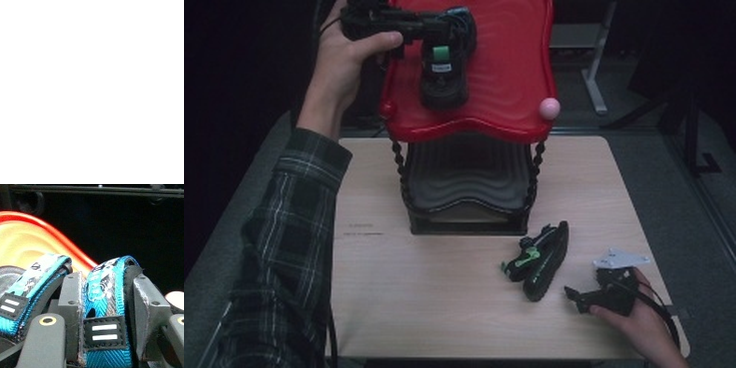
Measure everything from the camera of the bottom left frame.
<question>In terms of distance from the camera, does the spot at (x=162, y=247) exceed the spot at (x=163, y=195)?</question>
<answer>yes</answer>
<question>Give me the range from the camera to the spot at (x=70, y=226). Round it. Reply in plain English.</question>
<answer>Close to 1.5 m.</answer>
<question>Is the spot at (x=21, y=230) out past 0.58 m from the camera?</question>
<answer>no</answer>
